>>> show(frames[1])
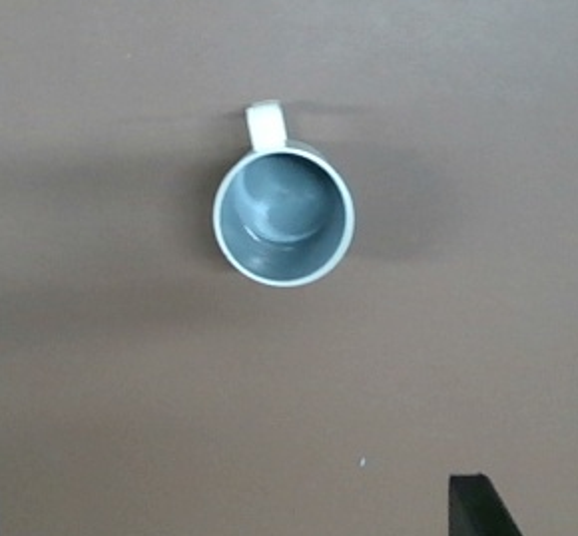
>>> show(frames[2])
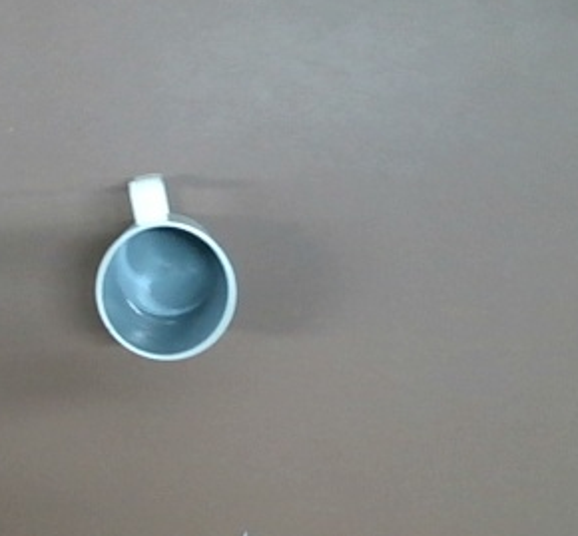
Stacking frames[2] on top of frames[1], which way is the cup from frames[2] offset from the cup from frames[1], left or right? Left
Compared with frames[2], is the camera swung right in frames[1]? No
